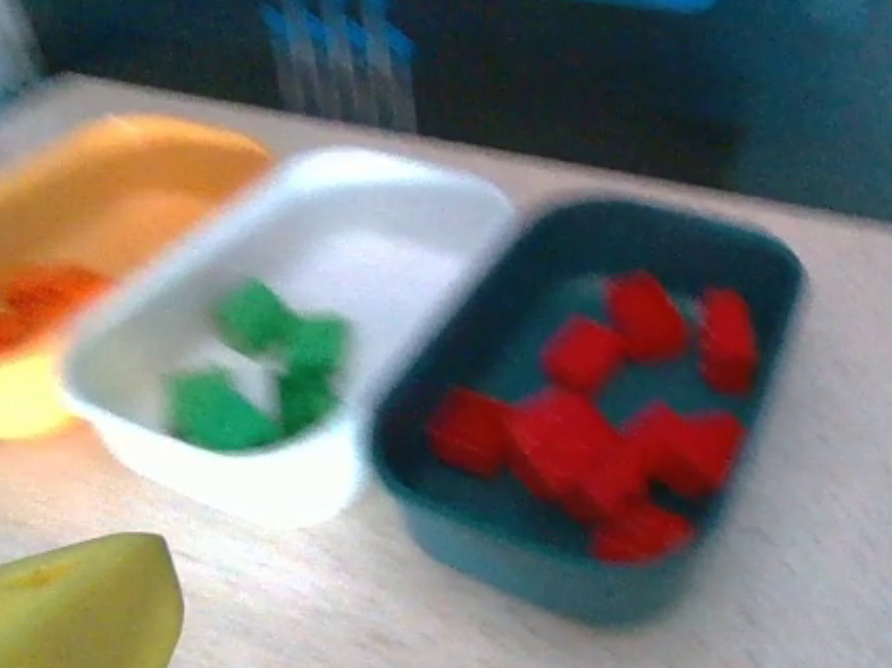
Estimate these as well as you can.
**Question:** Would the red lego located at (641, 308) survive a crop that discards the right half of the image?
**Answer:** no

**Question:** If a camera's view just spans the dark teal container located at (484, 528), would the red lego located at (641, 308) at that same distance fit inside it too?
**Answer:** yes

